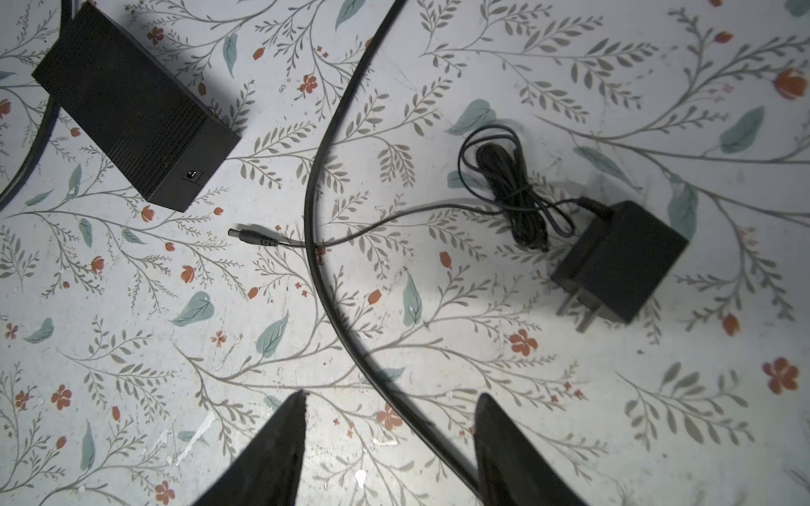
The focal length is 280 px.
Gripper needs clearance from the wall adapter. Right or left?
Left
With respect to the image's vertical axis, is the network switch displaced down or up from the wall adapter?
Up
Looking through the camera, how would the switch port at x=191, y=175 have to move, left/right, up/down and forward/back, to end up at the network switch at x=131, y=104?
0.038 m to the left; 0.044 m up; 0.004 m back
